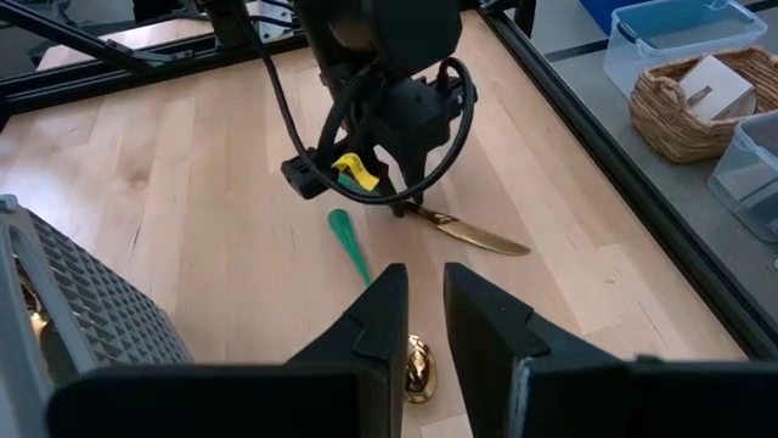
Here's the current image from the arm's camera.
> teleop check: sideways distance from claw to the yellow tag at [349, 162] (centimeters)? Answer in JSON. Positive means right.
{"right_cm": -4.0}
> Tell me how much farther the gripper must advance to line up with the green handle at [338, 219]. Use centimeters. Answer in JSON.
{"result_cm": 27.1}
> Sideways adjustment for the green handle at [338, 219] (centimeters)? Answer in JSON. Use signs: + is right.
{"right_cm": -5.9}
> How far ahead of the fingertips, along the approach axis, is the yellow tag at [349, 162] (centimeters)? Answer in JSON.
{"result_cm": 21.2}
